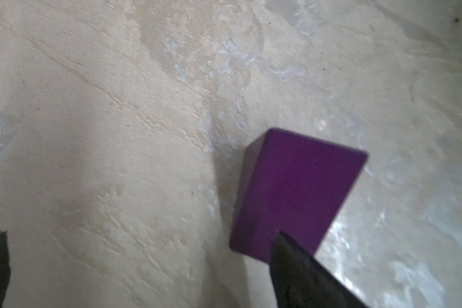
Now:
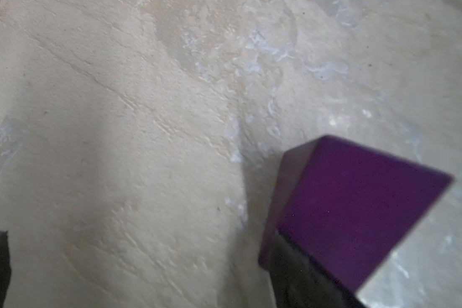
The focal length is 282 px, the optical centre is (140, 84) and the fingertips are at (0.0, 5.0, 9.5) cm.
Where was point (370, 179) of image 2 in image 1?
[310, 159]
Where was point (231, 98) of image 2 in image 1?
[205, 97]
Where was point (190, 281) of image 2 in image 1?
[166, 256]
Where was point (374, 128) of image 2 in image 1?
[326, 123]
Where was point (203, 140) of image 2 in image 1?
[180, 133]
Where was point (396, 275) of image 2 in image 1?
[339, 246]
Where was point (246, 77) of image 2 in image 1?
[219, 78]
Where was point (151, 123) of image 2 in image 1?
[135, 119]
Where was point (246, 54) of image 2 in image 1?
[219, 58]
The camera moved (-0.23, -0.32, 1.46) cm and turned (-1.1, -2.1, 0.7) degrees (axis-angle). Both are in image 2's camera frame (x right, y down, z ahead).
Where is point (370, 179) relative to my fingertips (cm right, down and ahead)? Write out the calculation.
In image 1: (310, 159)
Lens distortion: small
With the camera's turn undone = (310, 159) rotated by (1.1, 2.1, -0.7) degrees = (324, 153)
Parallax in x = 324 - 370 = -46 px
Pixels from centre = 324 - 140 = 184 px
Depth = (focal length * move right - pixels from centre * move ahead) / parallax = (282 * (-0.23) - 184 * 1.46) / (-46) = (-64.86 - 268.64) / (-46) = -333.5 / (-46) = 7.2 cm
Right of the camera ≈ 6.0 cm
Down from the camera ≈ 2.3 cm
From the fingertips = (right, down, depth) - fingertips = (6.0, 2.3, 7.2) - (0.0, 5.0, 9.5) = (6.0, -2.7, -2.3) cm
Would the fingertips close on that exact spot? no
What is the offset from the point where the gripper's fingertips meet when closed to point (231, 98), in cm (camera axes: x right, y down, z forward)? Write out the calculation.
In image 1: (205, 97)
Lens distortion: small
With the camera's turn undone = (205, 97) rotated by (1.1, 2.1, -0.7) degrees = (216, 91)
Parallax in x = 216 - 231 = -15 px
Pixels from centre = 216 - 140 = 76 px
Depth = (focal length * move right - pixels from centre * move ahead) / parallax = (282 * (-0.23) - 76 * 1.46) / (-15) = (-64.86 - 110.96) / (-15) = -175.82 / (-15) = 11.7 cm
Right of the camera = (x - centre x) * depth / focal length = (231 - 140) * 11.7 / 282 = 3.8 cm
Down from the camera = (y - centre y) * depth / focal length = (98 - 84) * 11.7 / 282 = 0.6 cm
From the fingertips = (right, down, depth) - fingertips = (3.8, 0.6, 11.7) - (0.0, 5.0, 9.5) = (3.8, -4.4, 2.2) cm
Would the fingertips close on that exact spot? no
